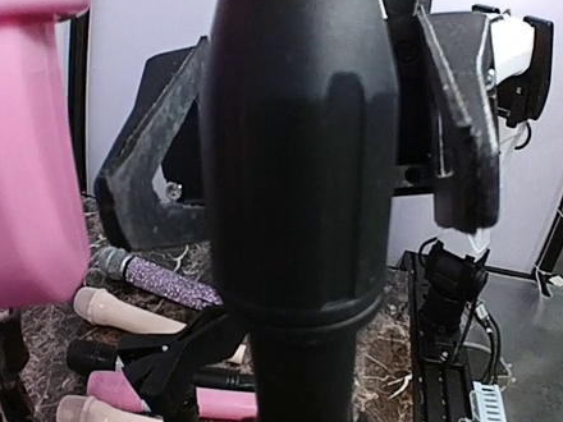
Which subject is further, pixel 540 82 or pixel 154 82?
pixel 540 82

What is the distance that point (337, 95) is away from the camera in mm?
44

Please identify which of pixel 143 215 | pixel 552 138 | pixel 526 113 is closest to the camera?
pixel 143 215

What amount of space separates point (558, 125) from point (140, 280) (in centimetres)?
74.9

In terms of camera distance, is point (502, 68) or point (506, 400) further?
point (506, 400)

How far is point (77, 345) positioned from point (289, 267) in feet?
1.605

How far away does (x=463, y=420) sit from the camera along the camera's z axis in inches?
18.25

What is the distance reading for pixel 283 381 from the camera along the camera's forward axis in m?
0.064

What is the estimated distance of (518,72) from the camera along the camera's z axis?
382 millimetres

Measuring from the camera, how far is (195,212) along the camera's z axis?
0.390 feet

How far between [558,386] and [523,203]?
361 mm

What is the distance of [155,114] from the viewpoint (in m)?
0.101

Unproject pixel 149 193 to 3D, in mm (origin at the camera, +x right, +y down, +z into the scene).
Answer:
(-30, -4, 95)

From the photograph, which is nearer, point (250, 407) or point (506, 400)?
point (250, 407)

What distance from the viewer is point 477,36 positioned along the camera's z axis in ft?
0.334

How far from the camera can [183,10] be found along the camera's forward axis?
74.7cm

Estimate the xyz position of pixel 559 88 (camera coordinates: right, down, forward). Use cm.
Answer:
(49.0, -21.4, 64.6)

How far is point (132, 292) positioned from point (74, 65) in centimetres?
50.7

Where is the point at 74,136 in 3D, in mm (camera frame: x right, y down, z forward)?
(-449, -160, 873)

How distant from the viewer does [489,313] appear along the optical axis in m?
0.645

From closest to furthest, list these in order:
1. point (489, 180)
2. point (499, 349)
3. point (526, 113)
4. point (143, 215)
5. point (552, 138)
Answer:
point (489, 180) < point (143, 215) < point (526, 113) < point (499, 349) < point (552, 138)

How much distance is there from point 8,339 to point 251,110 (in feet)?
1.005

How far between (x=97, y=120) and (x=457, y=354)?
81.9 centimetres
